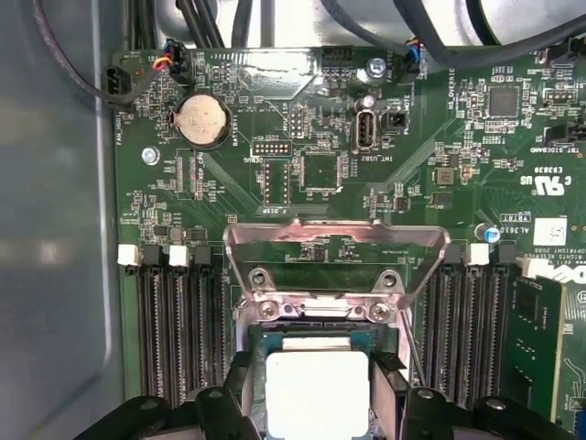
The spot at (425, 401) and the cpu at (315, 393): how much farther off is the second one? Round it.
approximately 5 cm
I'm wondering how far the spot at (119, 366) is from the cpu at (315, 393). Round it.
approximately 9 cm
Give me the range from the camera to the spot at (321, 42). Round it.
approximately 16 cm
distance camera the spot at (146, 16)
Round it.
approximately 17 cm
